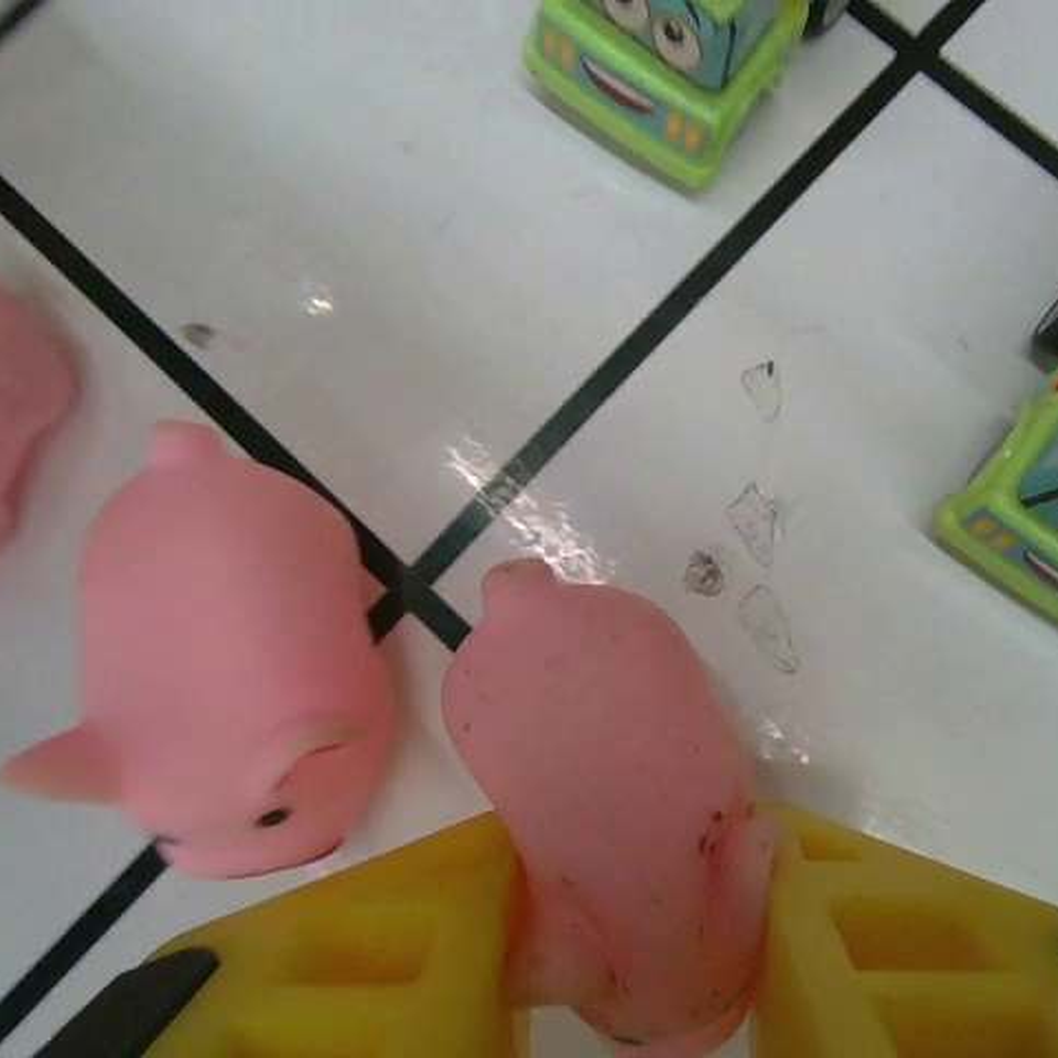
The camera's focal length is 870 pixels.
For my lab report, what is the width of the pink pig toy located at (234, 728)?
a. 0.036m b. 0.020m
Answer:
a. 0.036m
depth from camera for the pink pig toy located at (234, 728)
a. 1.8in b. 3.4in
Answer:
b. 3.4in
